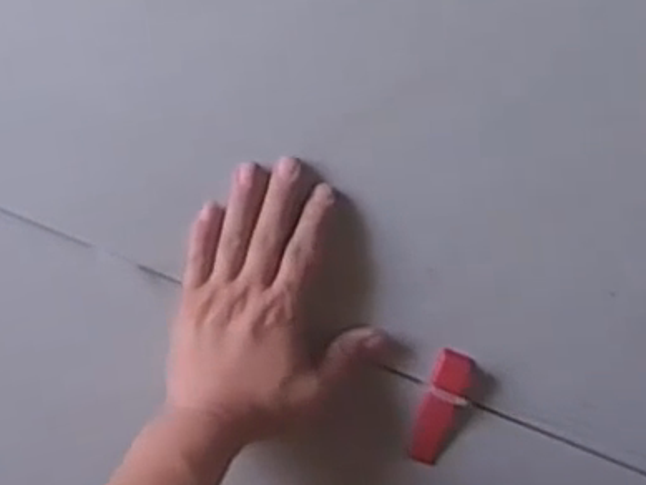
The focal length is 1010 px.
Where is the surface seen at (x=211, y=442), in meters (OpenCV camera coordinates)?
(-0.065, 0.117, 0.600)

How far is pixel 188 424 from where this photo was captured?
23.44 inches

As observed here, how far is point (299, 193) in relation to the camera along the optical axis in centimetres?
65.5

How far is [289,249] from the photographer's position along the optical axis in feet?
2.123

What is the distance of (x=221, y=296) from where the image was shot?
25.35 inches

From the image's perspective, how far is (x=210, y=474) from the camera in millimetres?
595

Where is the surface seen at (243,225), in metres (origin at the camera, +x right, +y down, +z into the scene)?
(-0.051, -0.011, 0.653)

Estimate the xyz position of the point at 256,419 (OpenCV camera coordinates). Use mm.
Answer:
(-40, 106, 617)

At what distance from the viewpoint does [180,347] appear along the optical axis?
65.0cm

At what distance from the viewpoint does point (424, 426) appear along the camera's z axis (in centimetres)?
66.6

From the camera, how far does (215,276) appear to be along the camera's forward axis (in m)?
0.649

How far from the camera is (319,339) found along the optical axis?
0.664 meters
